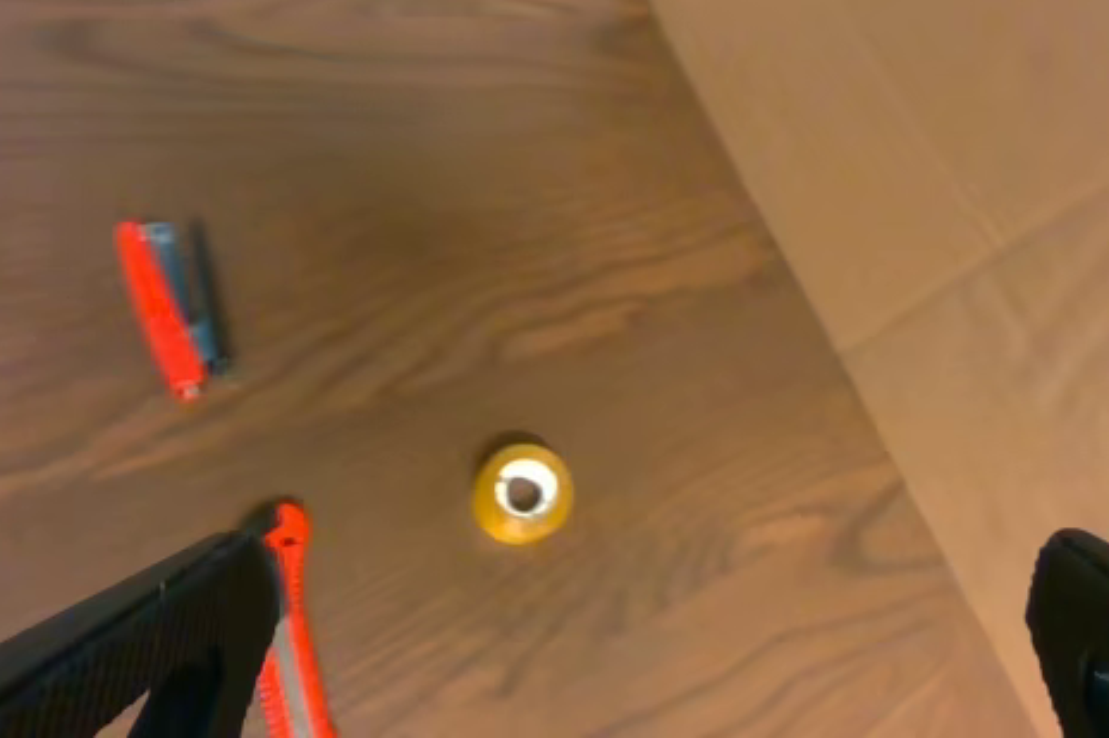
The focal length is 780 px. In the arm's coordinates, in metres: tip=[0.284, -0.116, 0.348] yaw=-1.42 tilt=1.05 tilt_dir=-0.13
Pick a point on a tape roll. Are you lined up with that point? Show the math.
Tape roll: at (522, 488)
Going straight down, the gripper lands at: (323, 730)
Error right in the picture ~ 0.086 m
Error up in the picture ~ 0.132 m
Picture right, in the arm's axes = (cos(yaw), sin(yaw)) = (cos(-1.42), sin(-1.42)) = (0.150, -0.989)
Picture up, in the arm's axes = (-sin(yaw), cos(yaw)) = (0.989, 0.150)
Move = error right * picture right + error up * picture up = 0.086 * (0.150, -0.989) + 0.132 * (0.989, 0.150) = (0.143, -0.065) m
Goal = tip + move = (0.284, -0.116) + (0.143, -0.065) = (0.427, -0.181) m
Length of the move = sqrt(0.143**2 + (-0.065)**2) = 0.157 m
Lined up (within 0.02 m)? 0.157 >= 0.02, so no
